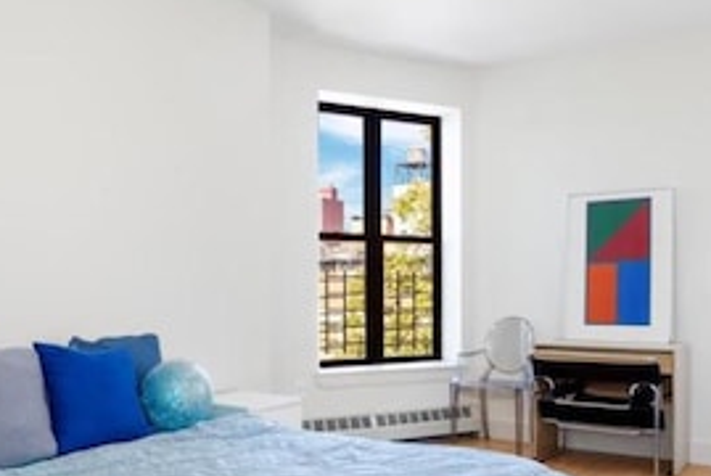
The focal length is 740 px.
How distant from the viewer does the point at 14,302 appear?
3167 mm

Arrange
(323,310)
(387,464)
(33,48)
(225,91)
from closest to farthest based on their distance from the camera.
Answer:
(387,464) → (33,48) → (225,91) → (323,310)

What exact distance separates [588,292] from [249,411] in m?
2.61

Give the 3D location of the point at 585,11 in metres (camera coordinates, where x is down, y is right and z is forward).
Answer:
(-1.33, 1.38, 4.46)

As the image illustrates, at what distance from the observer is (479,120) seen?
566 cm

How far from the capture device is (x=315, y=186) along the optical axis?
494 centimetres

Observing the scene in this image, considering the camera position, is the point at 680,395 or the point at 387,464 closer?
the point at 387,464

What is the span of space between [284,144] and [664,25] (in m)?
2.52

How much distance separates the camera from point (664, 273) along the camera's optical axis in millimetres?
4704

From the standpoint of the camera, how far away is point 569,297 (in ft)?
16.5

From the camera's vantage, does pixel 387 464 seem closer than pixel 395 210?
Yes

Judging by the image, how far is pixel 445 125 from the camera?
5686 mm

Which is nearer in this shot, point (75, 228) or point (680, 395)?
point (75, 228)

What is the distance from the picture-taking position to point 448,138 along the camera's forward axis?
567 cm

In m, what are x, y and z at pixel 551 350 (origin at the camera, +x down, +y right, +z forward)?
(0.74, 1.28, 4.71)

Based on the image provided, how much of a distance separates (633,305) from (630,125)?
4.00 ft

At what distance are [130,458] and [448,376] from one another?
3.11m

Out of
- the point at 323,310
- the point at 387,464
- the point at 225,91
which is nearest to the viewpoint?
the point at 387,464

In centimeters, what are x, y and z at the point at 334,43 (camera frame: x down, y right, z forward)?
(-128, -12, 504)

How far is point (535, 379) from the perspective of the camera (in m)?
4.68

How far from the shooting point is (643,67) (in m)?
4.96

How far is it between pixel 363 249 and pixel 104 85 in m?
2.29

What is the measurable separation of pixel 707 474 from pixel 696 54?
2646mm
